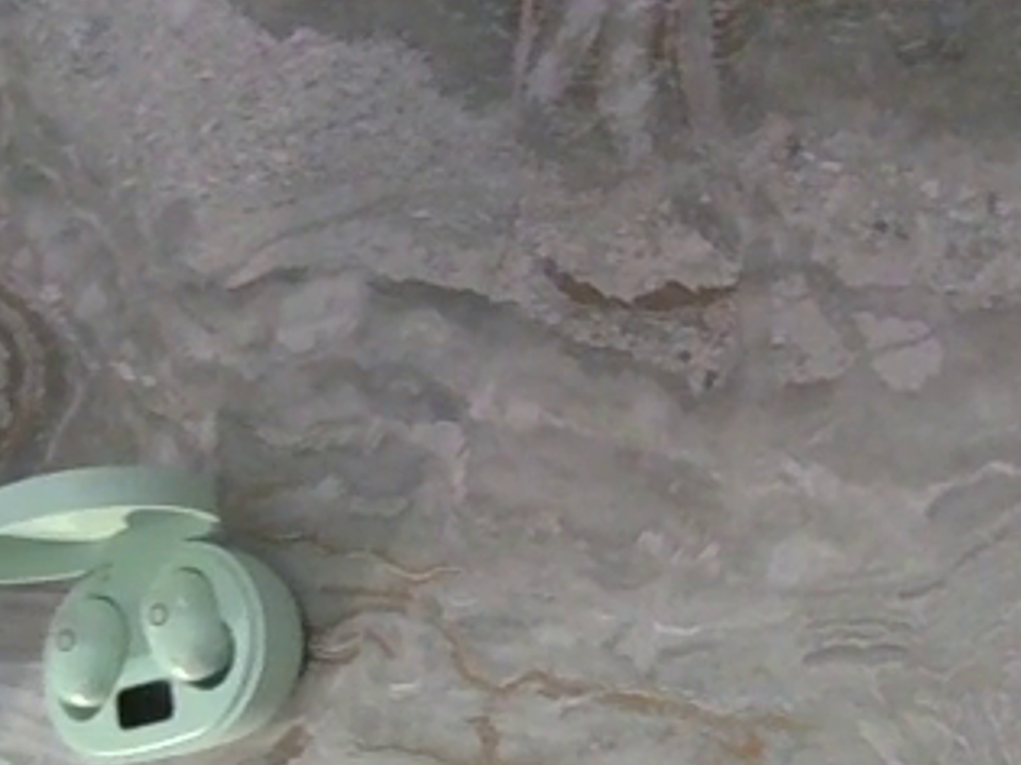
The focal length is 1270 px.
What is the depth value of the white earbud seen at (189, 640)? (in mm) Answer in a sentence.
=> The distance from the camera to the white earbud seen at (189, 640) is 239 mm.
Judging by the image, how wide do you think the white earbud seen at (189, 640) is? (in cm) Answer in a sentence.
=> The real-world width of the white earbud seen at (189, 640) is close to 1.5 cm.
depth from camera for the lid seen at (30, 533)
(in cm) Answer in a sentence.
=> Relative to the camera, the lid seen at (30, 533) sits at a depth of 23.0 cm.
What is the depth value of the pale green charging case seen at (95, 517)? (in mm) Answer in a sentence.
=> The distance from the camera to the pale green charging case seen at (95, 517) is 227 mm.
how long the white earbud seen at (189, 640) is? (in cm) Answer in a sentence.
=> The physical length of the white earbud seen at (189, 640) comes to roughly 2.2 cm.
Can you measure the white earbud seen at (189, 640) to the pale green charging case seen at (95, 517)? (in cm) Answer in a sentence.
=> Going straight from the white earbud seen at (189, 640) to the pale green charging case seen at (95, 517) covers 2.9 cm.
